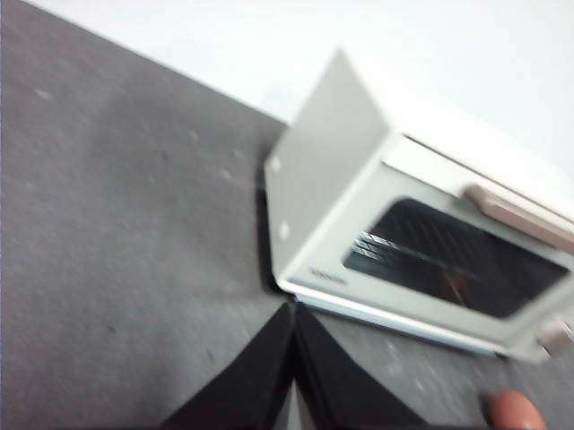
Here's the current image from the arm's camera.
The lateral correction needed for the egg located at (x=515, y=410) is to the right.
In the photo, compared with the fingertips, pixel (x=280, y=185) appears higher.
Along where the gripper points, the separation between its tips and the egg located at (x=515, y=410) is 0.21m.
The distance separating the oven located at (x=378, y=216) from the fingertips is 0.21m.
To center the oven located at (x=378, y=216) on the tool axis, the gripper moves 0.07m to the right and 0.04m down.
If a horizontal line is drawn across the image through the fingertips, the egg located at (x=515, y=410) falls below it.
